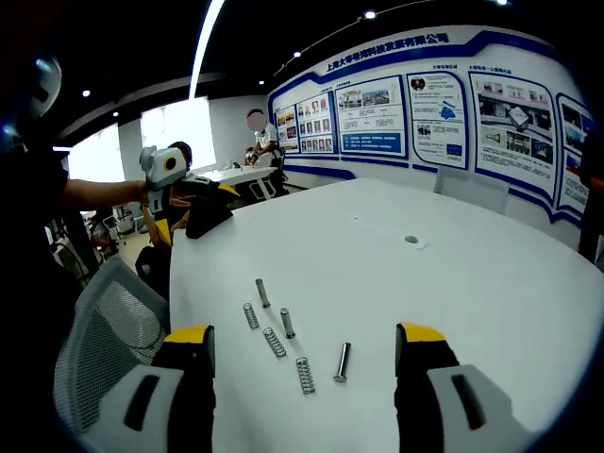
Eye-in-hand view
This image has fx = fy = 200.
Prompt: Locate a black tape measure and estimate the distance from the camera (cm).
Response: no black tape measure visible

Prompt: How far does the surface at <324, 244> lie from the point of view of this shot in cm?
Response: 51.4

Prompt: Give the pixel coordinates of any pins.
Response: <285, 324>

